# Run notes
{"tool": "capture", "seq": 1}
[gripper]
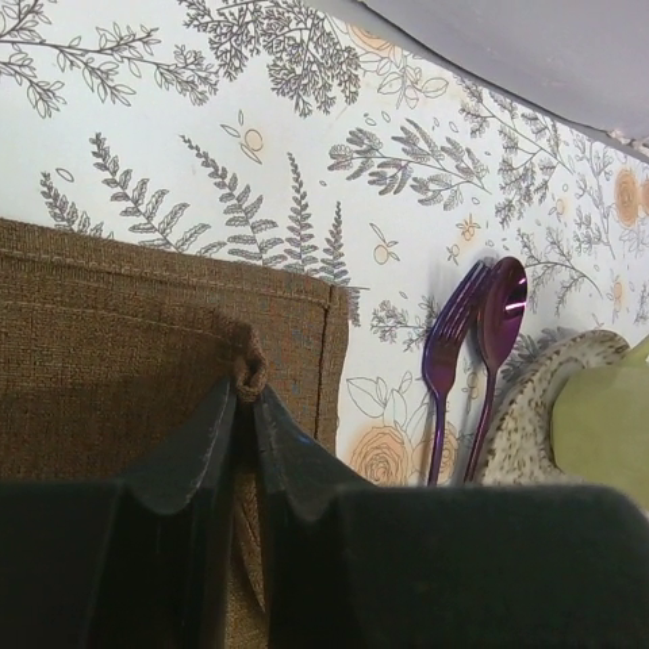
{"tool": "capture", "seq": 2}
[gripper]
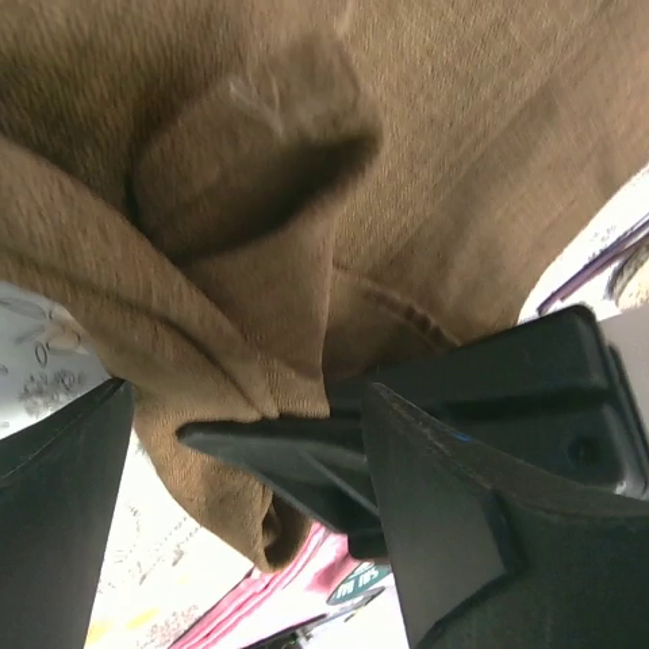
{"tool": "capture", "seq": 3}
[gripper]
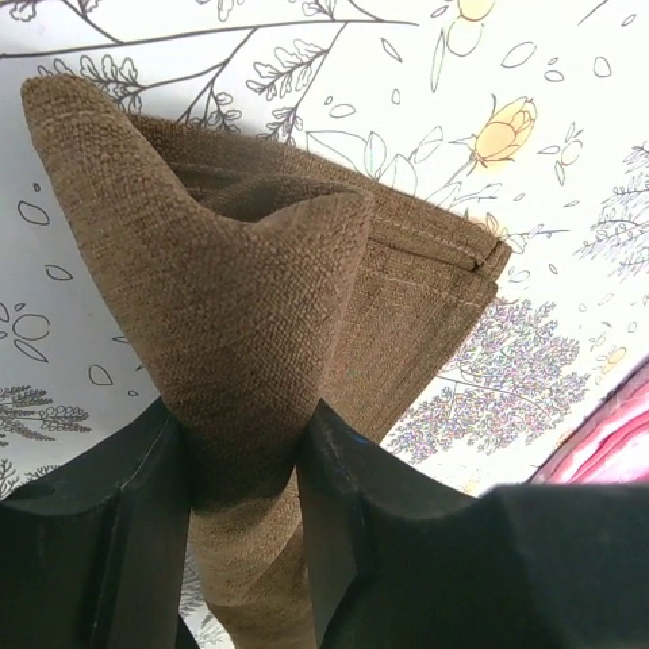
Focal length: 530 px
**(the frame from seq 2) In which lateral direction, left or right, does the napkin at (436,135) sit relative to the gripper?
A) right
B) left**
A

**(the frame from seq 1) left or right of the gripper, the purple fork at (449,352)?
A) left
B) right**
B

